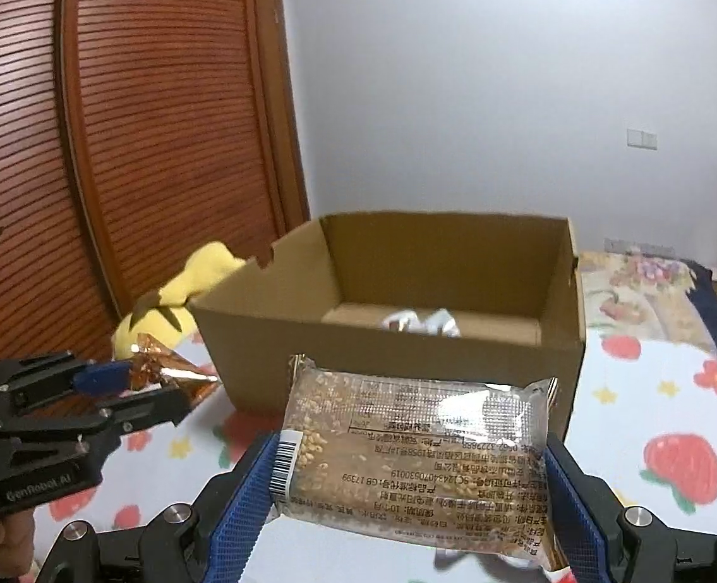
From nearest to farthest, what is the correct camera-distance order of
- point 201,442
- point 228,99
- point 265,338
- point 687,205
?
point 265,338 → point 201,442 → point 228,99 → point 687,205

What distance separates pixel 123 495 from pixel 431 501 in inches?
13.02

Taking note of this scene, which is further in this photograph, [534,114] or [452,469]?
[534,114]

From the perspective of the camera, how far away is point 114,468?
304mm

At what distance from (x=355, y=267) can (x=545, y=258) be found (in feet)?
0.762

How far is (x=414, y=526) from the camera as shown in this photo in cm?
8.2

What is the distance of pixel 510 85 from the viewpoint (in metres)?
1.647

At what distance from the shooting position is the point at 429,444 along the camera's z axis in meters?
0.094

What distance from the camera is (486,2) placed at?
148.9cm

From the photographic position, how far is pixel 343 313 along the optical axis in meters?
0.495

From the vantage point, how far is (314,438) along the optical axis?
0.338ft

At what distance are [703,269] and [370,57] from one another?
74.95 inches

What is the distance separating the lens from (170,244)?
958 millimetres

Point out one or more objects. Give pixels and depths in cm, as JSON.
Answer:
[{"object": "box", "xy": [392, 349], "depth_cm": 23.2}, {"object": "wooden louvred wardrobe", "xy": [102, 135], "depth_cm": 72.0}]

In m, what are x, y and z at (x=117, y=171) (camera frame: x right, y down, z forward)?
(-0.588, -0.301, 0.779)

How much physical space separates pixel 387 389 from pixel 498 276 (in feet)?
1.128

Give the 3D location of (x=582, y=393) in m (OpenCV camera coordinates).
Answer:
(0.199, 0.089, 0.298)

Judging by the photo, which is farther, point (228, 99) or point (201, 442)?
point (228, 99)
